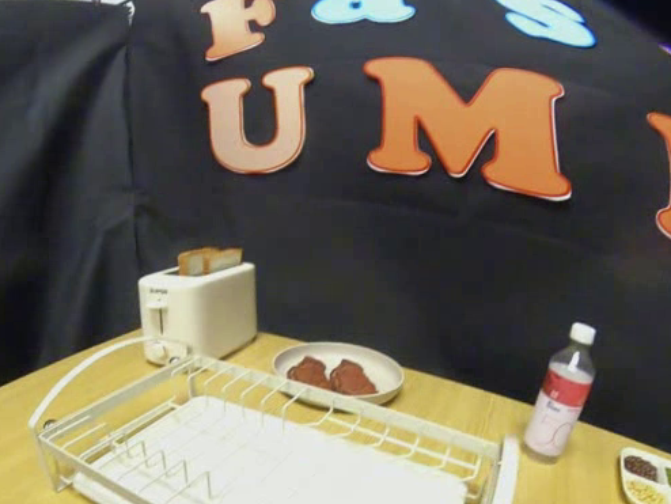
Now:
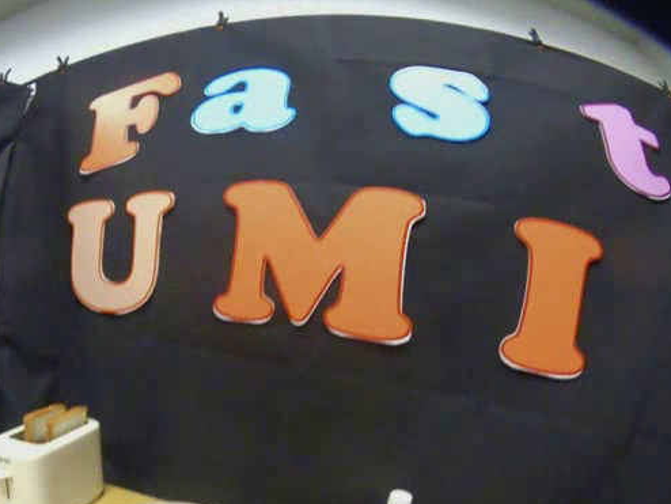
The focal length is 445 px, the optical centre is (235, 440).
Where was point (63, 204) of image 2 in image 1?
[193, 86]
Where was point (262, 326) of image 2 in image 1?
[420, 178]
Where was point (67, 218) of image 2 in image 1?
[200, 96]
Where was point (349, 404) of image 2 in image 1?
[514, 258]
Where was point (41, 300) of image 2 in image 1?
[179, 172]
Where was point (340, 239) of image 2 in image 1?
[488, 106]
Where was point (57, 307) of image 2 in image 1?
[197, 177]
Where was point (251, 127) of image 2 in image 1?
[375, 18]
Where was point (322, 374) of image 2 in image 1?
[484, 225]
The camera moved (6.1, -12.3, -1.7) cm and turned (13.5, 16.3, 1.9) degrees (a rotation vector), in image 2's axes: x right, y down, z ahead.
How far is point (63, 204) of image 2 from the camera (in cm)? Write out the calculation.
In image 1: (193, 86)
Lens distortion: too large to triangulate
Estimated depth: about 85.7 cm
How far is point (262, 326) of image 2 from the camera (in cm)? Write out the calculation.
In image 1: (420, 178)
Lens distortion: too large to triangulate
Estimated depth: about 75.5 cm
